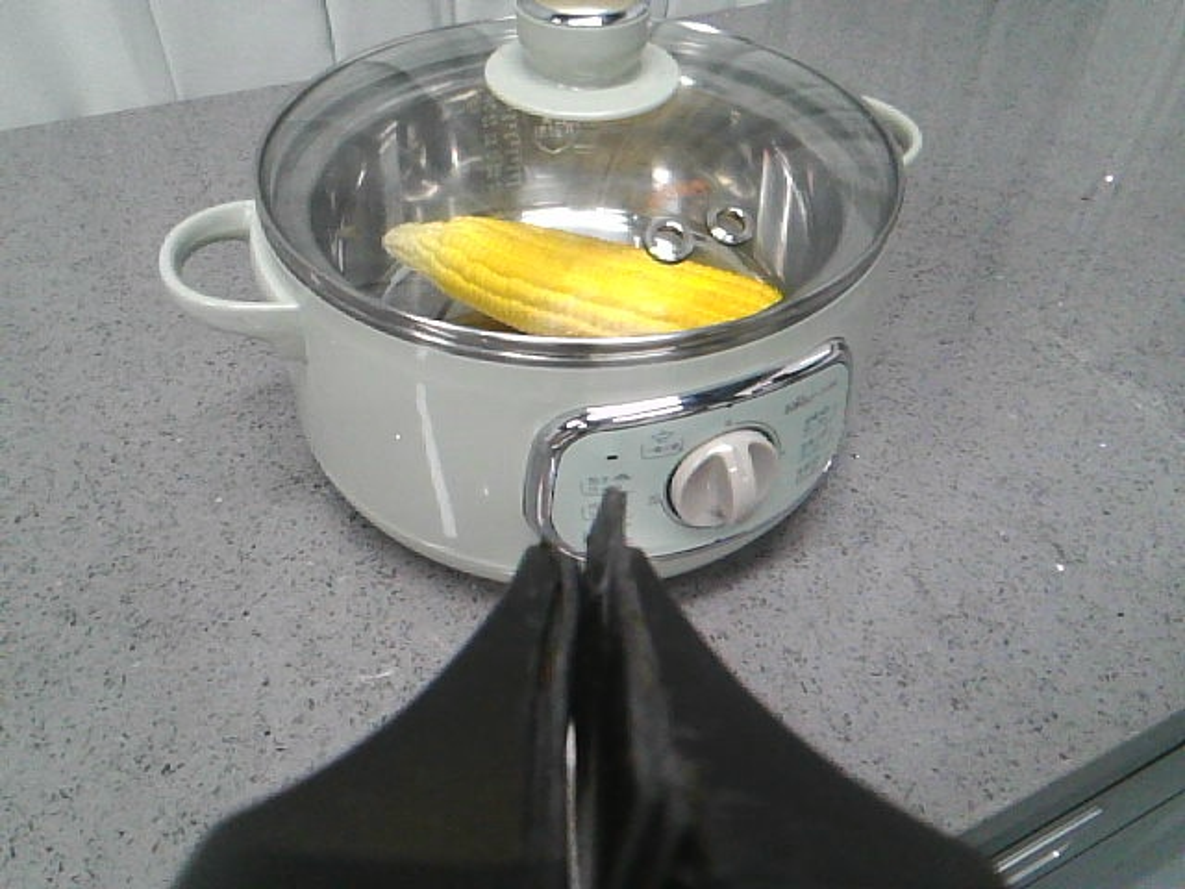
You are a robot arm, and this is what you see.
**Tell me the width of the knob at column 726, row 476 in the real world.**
0.038 m.

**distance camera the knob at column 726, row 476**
0.288 m.

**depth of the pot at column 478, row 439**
0.287 m.

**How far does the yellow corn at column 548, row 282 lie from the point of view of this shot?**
0.362 m.

